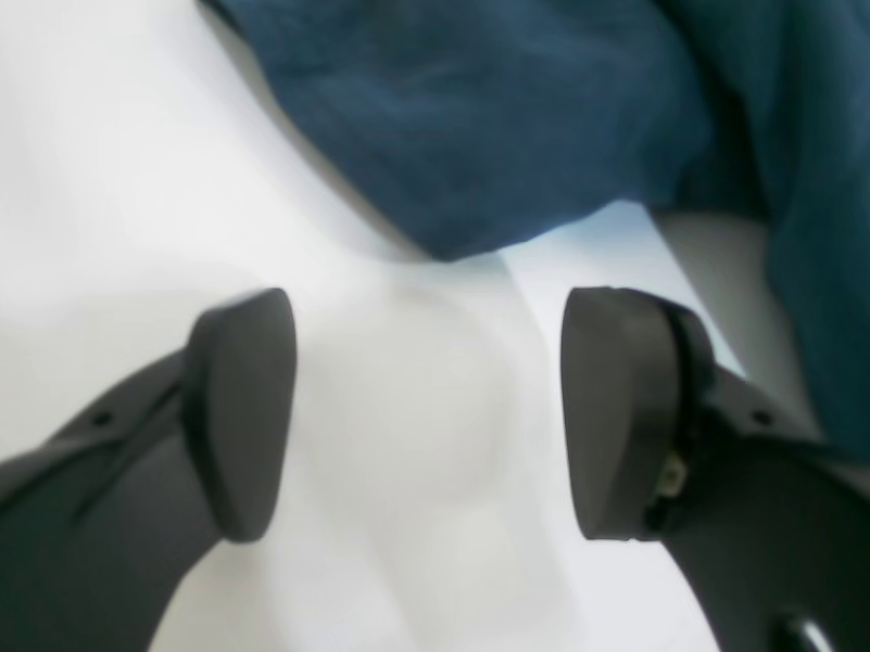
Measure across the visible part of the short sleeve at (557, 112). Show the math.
True size ≈ 9.1 cm
Edge pixels: (286, 112), (706, 112)
Apparent size = 706 − 286 = 420 px
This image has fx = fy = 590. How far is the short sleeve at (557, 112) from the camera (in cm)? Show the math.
Depth = focal length × true size / apparent size = 590 × 9.1 / 420 = 12.8 cm
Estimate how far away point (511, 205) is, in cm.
12.2
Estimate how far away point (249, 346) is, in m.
0.091
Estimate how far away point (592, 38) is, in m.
0.124
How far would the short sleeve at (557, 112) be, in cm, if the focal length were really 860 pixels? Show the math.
Depth = focal length × true size / apparent size = 860 × 9.1 / 420 = 18.6 cm
